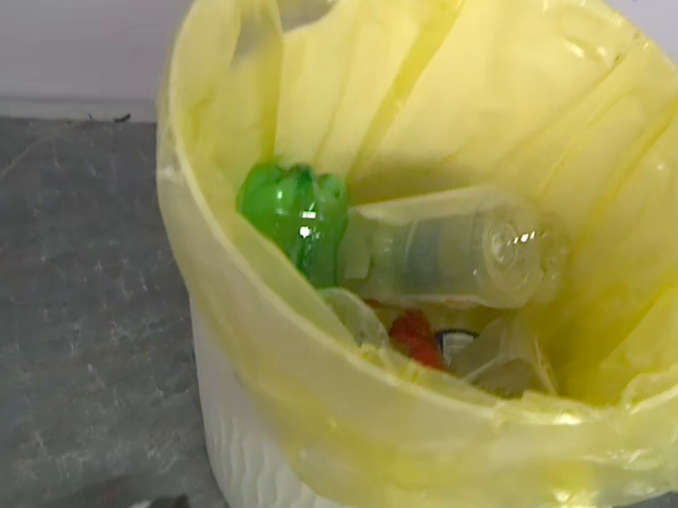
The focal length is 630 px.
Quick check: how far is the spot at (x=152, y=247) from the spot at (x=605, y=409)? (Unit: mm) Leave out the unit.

429

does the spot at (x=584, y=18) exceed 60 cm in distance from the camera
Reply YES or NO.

NO

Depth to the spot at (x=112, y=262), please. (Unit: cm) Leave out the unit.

53.8

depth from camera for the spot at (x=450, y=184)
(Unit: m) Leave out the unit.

0.459

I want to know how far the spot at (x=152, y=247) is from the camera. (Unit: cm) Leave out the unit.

55.1

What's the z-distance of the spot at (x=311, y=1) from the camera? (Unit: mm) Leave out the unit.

329

